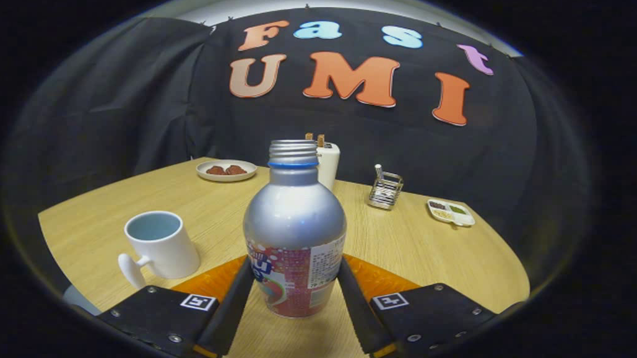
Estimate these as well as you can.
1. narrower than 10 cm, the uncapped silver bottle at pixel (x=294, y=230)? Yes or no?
yes
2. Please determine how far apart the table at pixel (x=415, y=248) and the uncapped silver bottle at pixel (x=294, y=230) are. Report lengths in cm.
Around 35.6 cm.
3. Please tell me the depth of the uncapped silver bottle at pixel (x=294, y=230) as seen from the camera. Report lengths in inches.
4.1 in or so.
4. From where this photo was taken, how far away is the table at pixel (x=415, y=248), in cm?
Depth: 32.4 cm.
